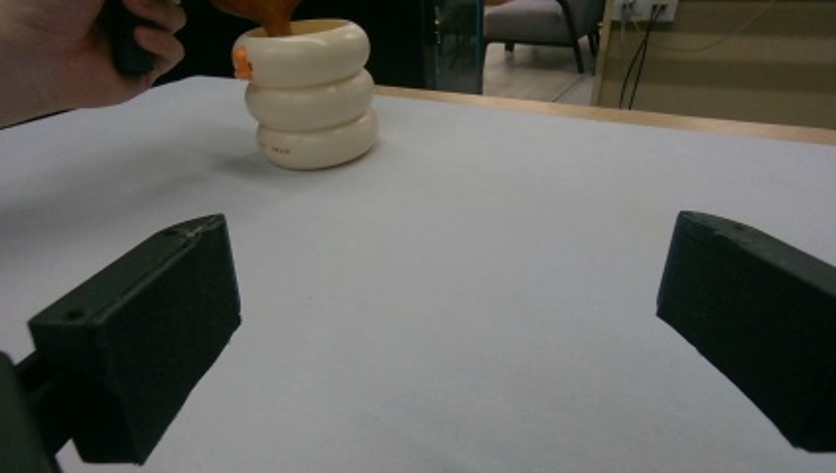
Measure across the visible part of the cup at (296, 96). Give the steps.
True size ≈ 9.9 cm
Edges: (247, 107), (372, 81)
Size in the image = √((372 − 247)² + (107 − 81)²) = 128 px
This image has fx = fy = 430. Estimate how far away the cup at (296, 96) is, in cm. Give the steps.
Depth = focal length × true size / size in the image = 430 × 9.9 / 128 = 33.3 cm
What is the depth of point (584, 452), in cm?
14.4
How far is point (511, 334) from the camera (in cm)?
19.0
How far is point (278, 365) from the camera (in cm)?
18.3
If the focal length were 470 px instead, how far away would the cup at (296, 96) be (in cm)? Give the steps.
Depth = focal length × true size / size in the image = 470 × 9.9 / 128 = 36.4 cm
